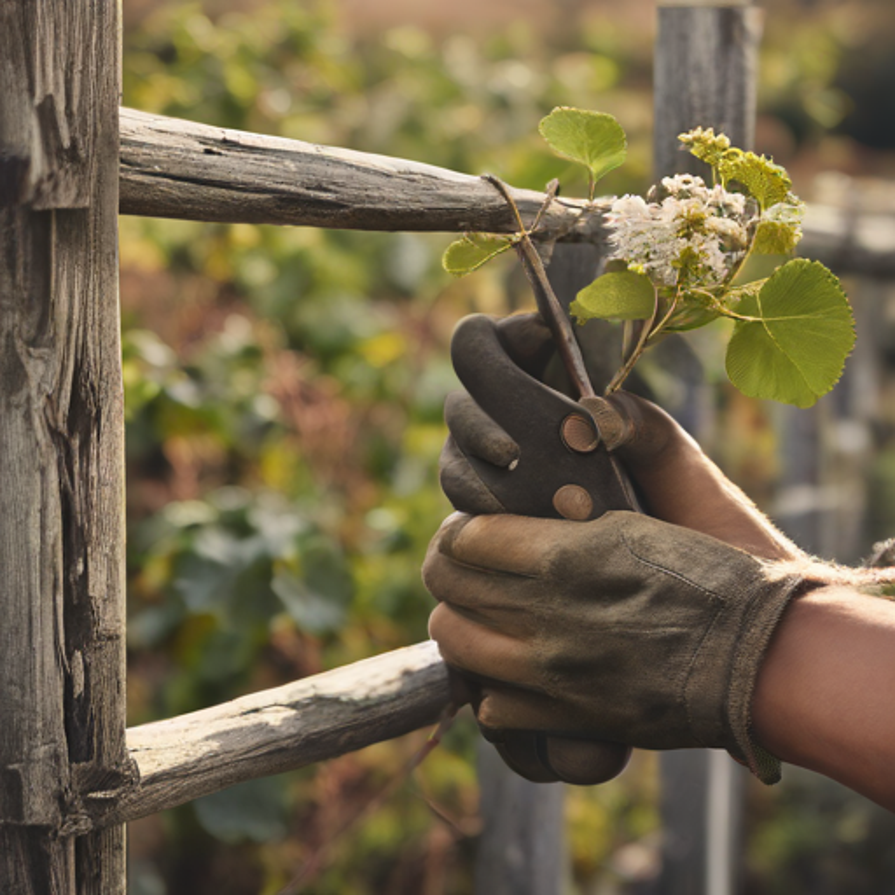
Can I get the width of the twig seen at 548,298 (meters)? Answer: 0.007
What distance is the glove cuff from the camera at (meters)? Answer: 0.502
How far is the flowering branch seen at 700,263 from the brown leather glove seen at 609,628 (meters)? Answer: 0.128
What's the z-distance of the flowering branch seen at 700,263 from the camera (meters)? Answer: 0.521
